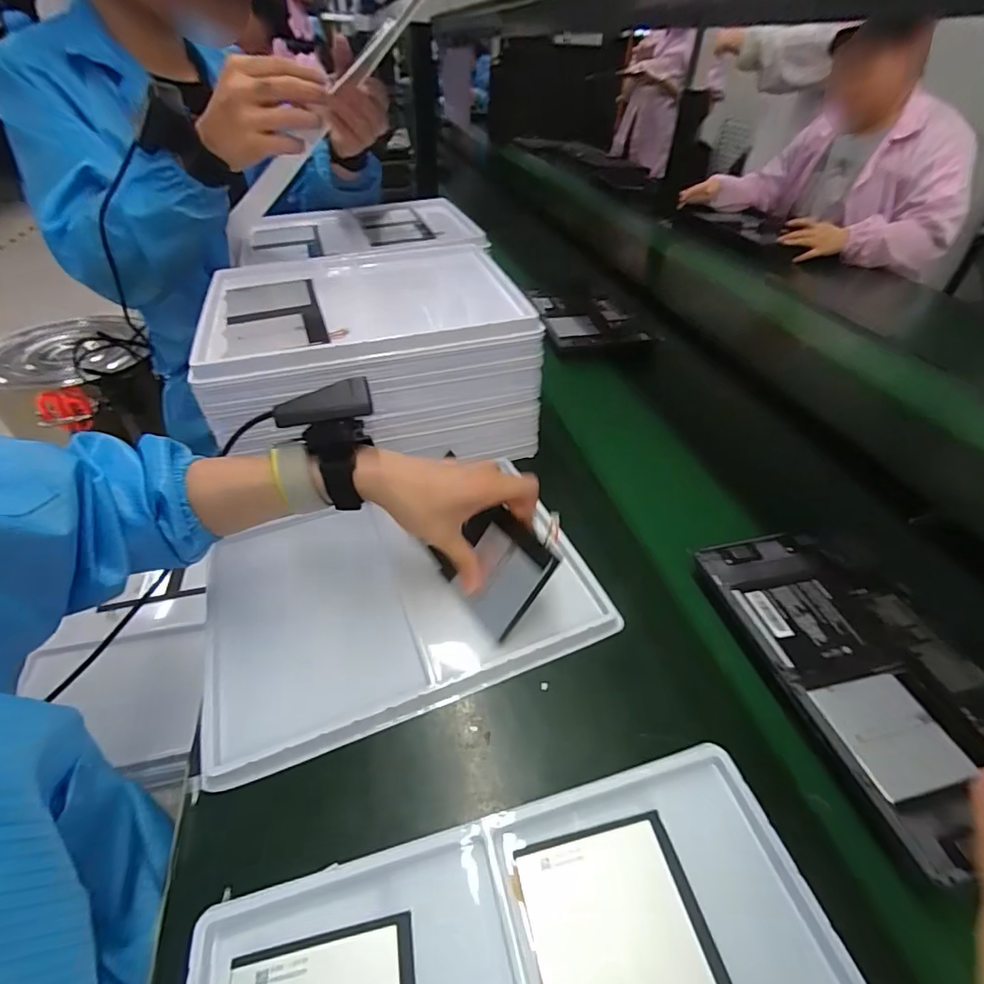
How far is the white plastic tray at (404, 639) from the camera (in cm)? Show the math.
Opposite edges: (201, 786), (621, 615)
Physical size ≈ 41.0 cm
Size in the image = sqrt((621 - 201)^2 + (786 - 615)^2) = 453 px
Focal length ≈ 500 px
Depth = focal length * physical size / size in the image = 500 * 41.0 / 453 = 45.3 cm
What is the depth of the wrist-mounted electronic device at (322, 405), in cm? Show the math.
Opposite edges: (272, 412), (371, 395)
Physical size ≈ 7.4 cm
Size in the image = sqrt((371 - 272)^2 + (412 - 395)^2) = 100 px
Depth = focal length * physical size / size in the image = 500 * 7.4 / 100 = 37.0 cm
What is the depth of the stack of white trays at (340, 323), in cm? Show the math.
Opposite edges: (194, 338), (543, 354)
Physical size ≈ 41.1 cm
Size in the image = sqrt((543 - 194)^2 + (354 - 338)^2) = 349 px
Depth = focal length * physical size / size in the image = 500 * 41.1 / 349 = 58.9 cm
